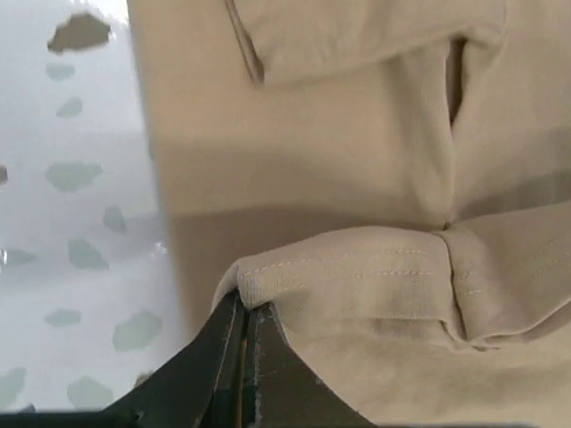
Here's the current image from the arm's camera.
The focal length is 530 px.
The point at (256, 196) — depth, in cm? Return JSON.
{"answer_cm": 19.6}
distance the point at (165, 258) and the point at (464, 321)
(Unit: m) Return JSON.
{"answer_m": 0.108}
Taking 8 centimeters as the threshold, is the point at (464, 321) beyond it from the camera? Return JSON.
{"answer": true}
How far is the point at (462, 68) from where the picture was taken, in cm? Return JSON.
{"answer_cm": 20.7}
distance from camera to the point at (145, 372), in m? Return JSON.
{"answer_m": 0.205}
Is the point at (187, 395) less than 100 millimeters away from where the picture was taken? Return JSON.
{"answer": true}
